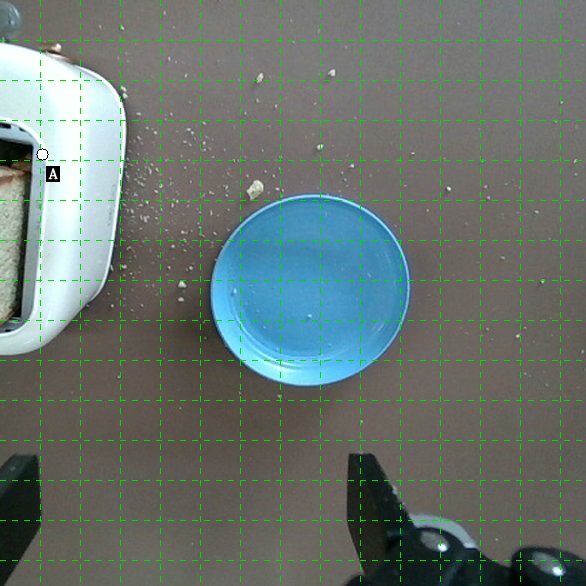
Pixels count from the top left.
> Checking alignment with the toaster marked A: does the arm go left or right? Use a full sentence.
In the photo, the toaster marked A is found to the left of the gripper.
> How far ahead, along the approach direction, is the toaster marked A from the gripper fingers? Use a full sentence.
Looking down the gripper's axis, the fingertips are behind the toaster marked A by 19.5 cm.
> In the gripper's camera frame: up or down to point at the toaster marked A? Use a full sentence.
In the wrist camera frame, the gripper points at the toaster marked A by going up.
